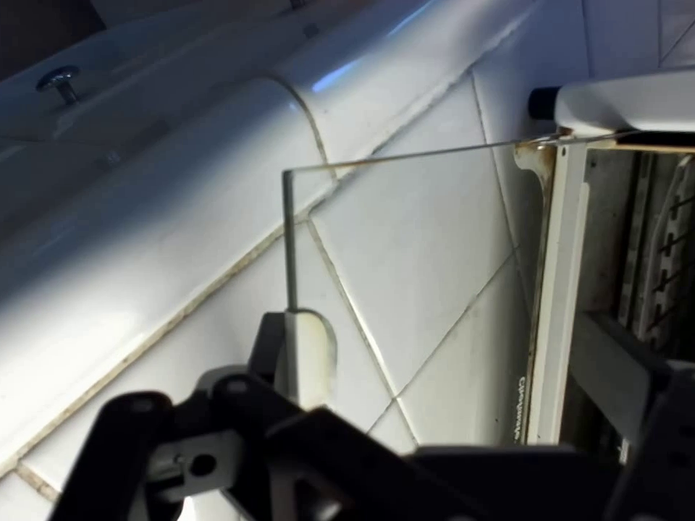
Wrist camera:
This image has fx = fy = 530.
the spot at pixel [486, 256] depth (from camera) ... 275 mm
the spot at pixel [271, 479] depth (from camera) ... 96 mm
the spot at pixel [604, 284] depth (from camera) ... 328 mm
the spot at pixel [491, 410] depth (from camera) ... 311 mm
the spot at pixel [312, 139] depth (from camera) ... 181 mm
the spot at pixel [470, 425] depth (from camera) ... 298 mm
